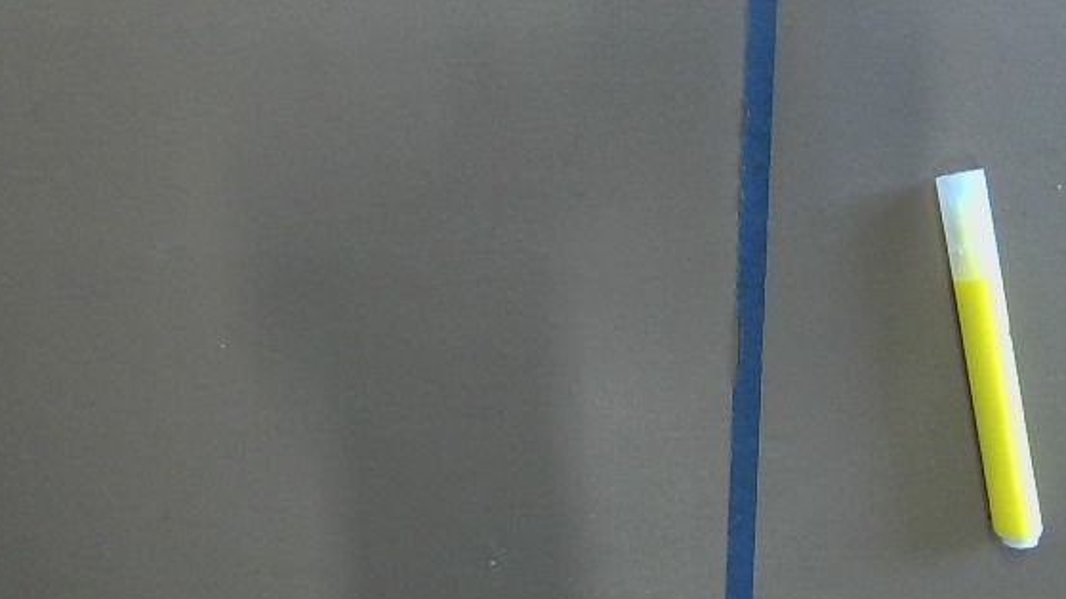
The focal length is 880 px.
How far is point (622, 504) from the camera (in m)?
0.328
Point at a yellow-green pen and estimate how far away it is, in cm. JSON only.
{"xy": [962, 189], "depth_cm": 30.0}
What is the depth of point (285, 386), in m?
0.334
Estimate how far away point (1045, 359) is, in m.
0.308
